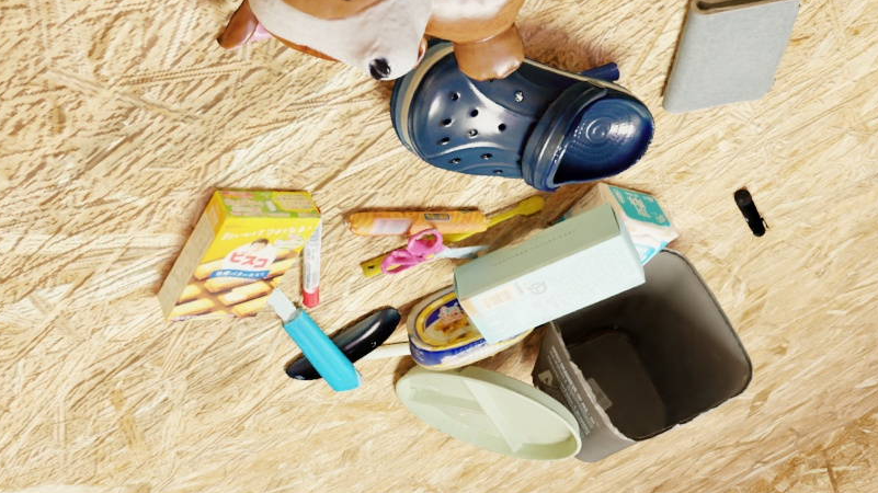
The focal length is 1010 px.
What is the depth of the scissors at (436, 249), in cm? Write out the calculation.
Edge pixels: (380, 268), (484, 247)
True span across the line of sight ≈ 10.1 cm
Apparent span = √((484 - 380)² + (268 - 247)²) = 106 px
Distance = focal length × true span / apparent span = 1010 × 10.1 / 106 = 96.2 cm
